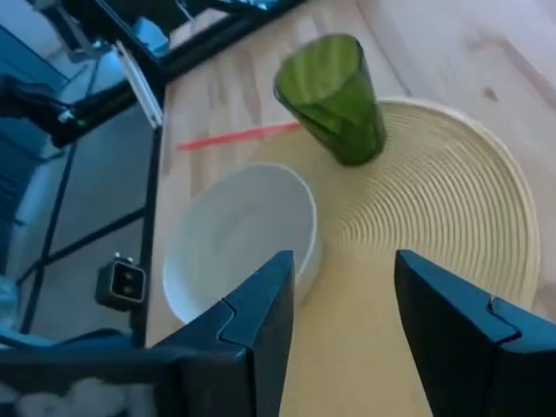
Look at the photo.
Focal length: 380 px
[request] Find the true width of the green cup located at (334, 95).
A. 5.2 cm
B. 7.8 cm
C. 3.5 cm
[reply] B
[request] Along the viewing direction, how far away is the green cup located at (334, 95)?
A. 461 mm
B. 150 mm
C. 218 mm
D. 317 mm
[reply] D
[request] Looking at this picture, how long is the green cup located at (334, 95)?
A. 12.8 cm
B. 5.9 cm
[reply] A
